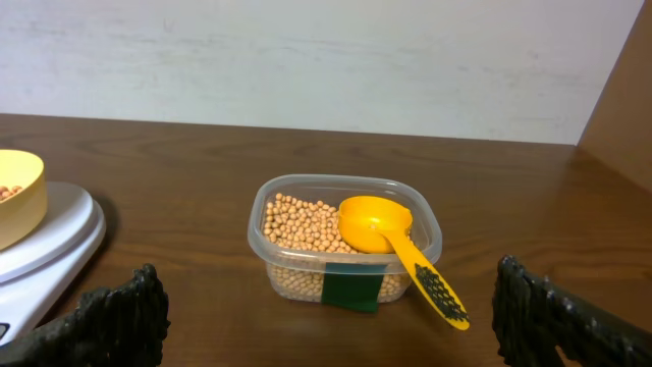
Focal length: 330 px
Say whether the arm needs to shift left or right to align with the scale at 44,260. Left.
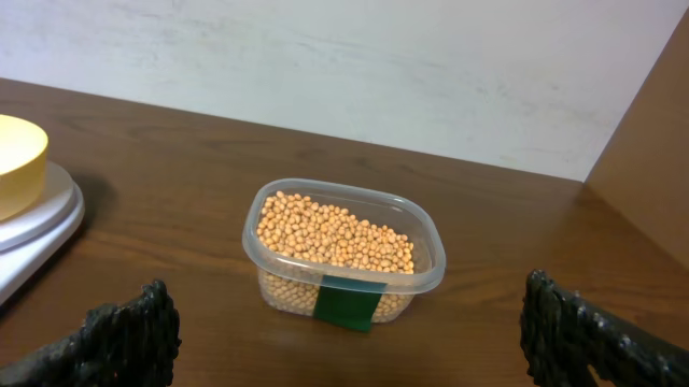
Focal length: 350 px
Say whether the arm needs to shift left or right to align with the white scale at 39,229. Left.
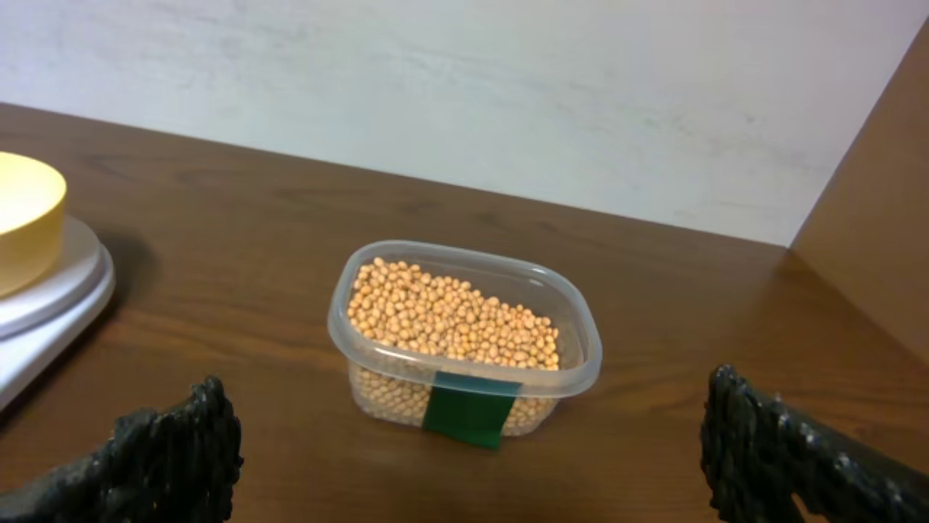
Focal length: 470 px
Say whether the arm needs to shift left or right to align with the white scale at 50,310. Left.
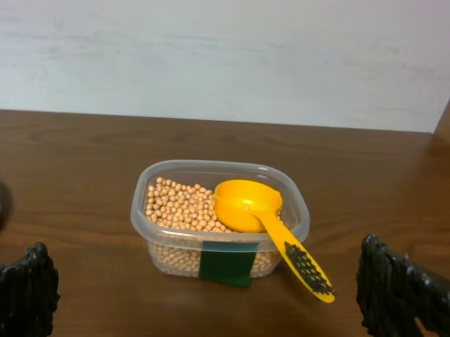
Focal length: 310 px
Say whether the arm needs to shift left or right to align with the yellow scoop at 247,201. Right.
